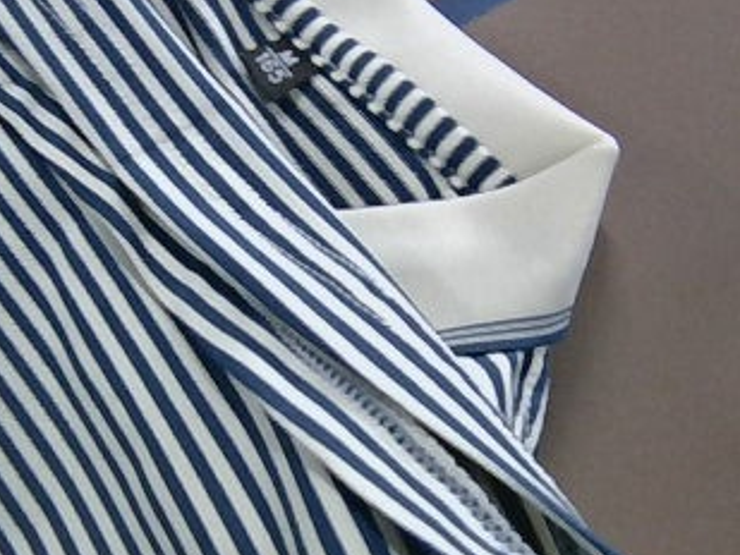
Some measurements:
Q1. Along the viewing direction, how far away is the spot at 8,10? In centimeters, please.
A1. 26.3 centimeters

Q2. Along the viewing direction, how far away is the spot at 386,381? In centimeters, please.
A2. 22.0 centimeters

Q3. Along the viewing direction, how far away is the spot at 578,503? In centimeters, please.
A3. 23.9 centimeters

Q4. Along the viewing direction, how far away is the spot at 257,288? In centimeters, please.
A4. 22.9 centimeters

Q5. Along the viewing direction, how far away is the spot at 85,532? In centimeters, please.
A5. 22.6 centimeters

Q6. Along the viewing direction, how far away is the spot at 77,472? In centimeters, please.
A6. 23.1 centimeters

